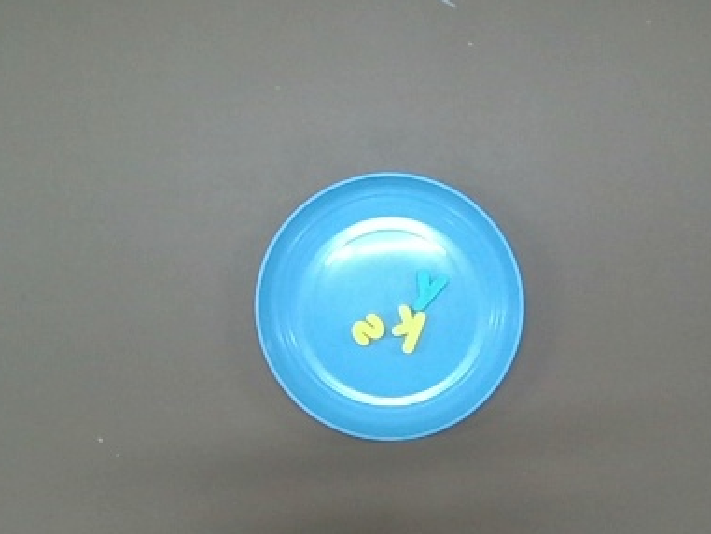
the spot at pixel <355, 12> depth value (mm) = 562
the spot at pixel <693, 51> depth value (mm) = 548
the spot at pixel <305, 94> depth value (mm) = 563
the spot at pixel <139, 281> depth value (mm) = 567
